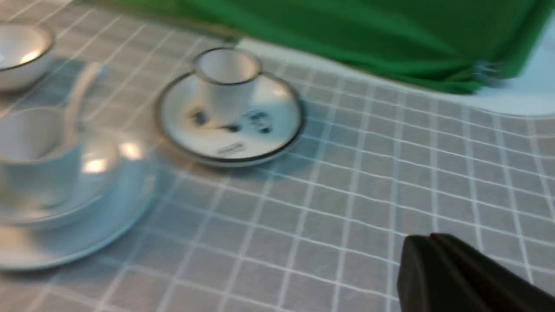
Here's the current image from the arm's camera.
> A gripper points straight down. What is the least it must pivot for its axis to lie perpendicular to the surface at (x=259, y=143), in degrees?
4
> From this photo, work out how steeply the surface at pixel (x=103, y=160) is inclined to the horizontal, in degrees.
25
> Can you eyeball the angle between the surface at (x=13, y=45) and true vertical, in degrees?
53
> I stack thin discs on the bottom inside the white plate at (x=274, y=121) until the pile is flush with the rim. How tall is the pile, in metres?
0.017
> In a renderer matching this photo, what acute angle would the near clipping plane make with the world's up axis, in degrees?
46
